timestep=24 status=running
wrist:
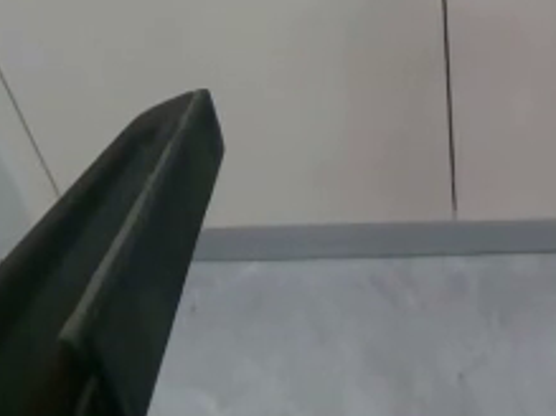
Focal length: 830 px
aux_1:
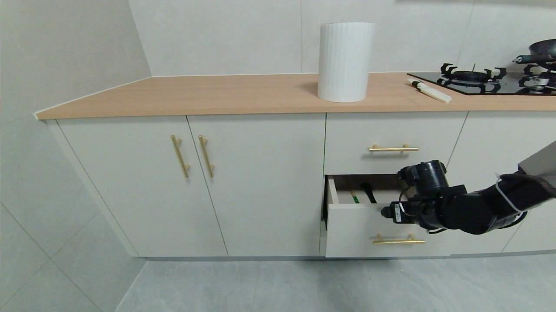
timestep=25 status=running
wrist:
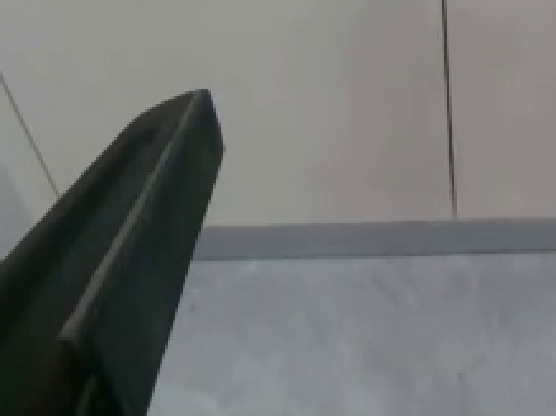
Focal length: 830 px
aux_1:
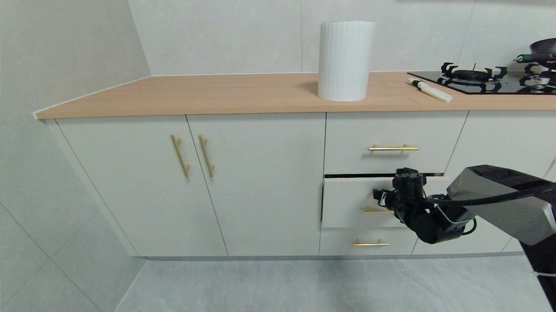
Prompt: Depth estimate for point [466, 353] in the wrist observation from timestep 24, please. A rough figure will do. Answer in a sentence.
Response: It's 910 mm away.

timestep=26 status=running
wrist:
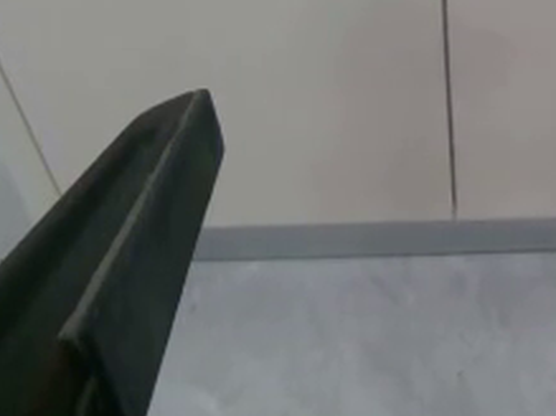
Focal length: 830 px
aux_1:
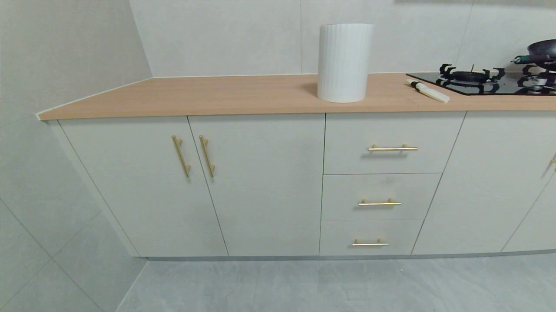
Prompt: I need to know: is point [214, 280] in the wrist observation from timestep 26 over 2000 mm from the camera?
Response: No

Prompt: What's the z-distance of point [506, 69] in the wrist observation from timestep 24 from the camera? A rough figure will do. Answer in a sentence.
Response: The depth is 743 mm.

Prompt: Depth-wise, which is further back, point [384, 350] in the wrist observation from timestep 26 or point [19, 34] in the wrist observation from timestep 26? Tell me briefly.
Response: Point [384, 350] in the wrist observation from timestep 26.

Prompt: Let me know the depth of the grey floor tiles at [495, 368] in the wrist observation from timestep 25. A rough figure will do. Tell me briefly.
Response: 889 mm from the camera.

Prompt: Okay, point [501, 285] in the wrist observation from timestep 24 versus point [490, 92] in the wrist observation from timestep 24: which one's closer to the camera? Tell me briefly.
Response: point [490, 92] in the wrist observation from timestep 24

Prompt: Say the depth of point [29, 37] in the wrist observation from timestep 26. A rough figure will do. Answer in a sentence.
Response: The depth is 787 mm.

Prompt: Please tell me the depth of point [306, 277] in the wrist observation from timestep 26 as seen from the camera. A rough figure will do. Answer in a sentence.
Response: The camera is 1024 mm from point [306, 277] in the wrist observation from timestep 26.

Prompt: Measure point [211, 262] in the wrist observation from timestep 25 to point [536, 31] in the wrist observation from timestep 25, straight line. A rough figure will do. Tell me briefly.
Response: Estimated: 513 mm.

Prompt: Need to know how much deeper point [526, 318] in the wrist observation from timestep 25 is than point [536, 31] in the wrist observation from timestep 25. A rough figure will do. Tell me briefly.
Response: About 214 mm further away.

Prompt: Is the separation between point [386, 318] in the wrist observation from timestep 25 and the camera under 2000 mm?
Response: Yes

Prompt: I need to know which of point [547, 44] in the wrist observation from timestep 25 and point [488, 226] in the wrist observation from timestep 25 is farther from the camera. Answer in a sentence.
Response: Point [488, 226] in the wrist observation from timestep 25 is farther.

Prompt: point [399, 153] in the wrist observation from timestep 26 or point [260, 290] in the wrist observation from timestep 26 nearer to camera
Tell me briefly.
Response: Point [399, 153] in the wrist observation from timestep 26.

